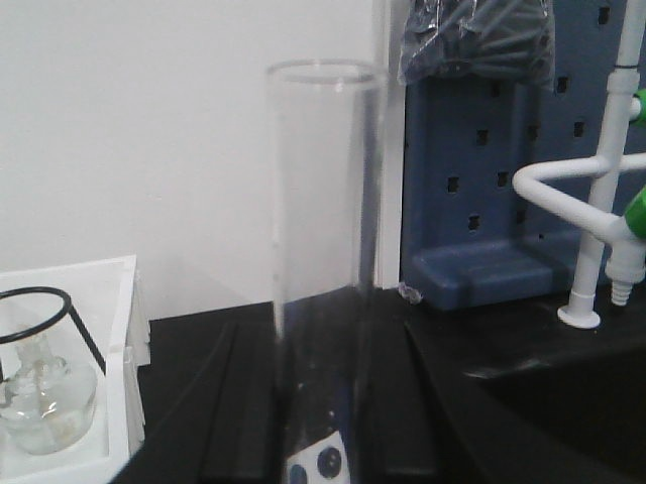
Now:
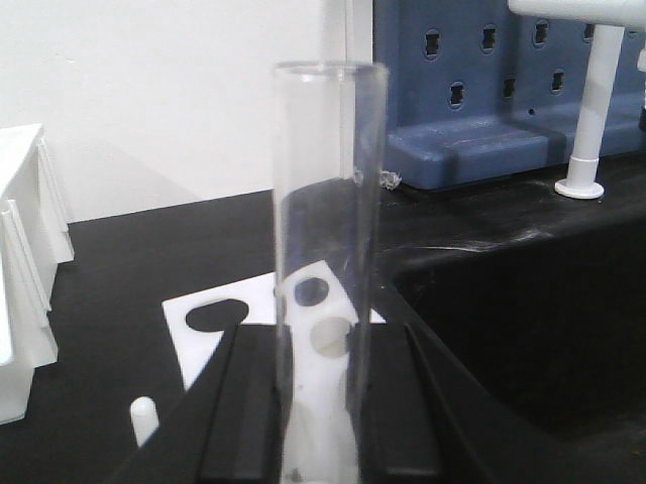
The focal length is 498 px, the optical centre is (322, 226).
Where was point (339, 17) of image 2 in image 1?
hidden
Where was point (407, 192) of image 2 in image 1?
[427, 308]
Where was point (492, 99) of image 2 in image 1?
[505, 226]
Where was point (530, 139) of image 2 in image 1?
[535, 270]
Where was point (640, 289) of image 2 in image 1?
[632, 411]
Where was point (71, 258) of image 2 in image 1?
[149, 362]
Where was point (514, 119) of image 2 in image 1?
[525, 244]
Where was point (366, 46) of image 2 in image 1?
[397, 184]
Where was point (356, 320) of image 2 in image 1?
moved
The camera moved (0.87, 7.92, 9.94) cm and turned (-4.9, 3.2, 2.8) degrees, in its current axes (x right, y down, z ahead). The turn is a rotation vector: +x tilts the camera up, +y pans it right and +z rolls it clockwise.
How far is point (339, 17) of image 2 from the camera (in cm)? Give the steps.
Same point in image 1: hidden, so can't triangulate
Depth ≈ 51.4 cm
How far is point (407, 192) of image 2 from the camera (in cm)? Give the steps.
Same point in image 1: (427, 308)
Lens distortion: small
With the camera's turn undone = (427, 308) rotated by (4.9, -3.2, -2.8) degrees = (400, 260)
Disparity in y = 260 - 192 = 68 px
Pixels from centre = 260 - 226 = 34 px
Depth = (focal length * move down - pixels from centre * move ahead) / disparity = (498 * 7.92 - 34 * 9.94) / 68 = (3944.16 - 337.96) / 68 = 3606.2 / 68 = 53.0 cm
